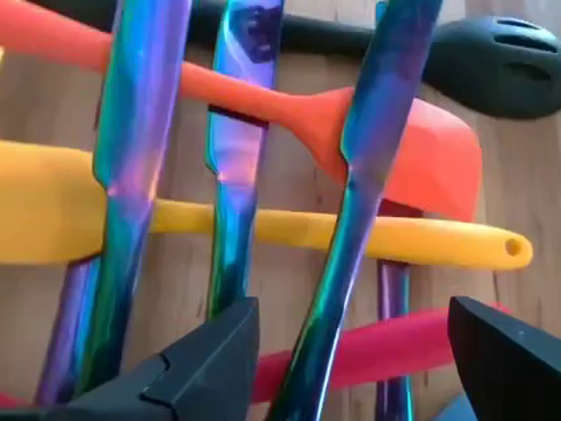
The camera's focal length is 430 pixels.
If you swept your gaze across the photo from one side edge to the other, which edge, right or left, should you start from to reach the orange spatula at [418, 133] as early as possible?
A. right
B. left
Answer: A
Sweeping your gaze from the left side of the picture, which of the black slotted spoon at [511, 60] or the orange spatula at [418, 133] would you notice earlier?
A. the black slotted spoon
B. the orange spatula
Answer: B
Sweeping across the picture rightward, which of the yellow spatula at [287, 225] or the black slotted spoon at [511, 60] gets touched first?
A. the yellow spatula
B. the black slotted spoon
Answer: A
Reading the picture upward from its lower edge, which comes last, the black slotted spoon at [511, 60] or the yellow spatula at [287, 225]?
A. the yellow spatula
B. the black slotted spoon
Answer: B
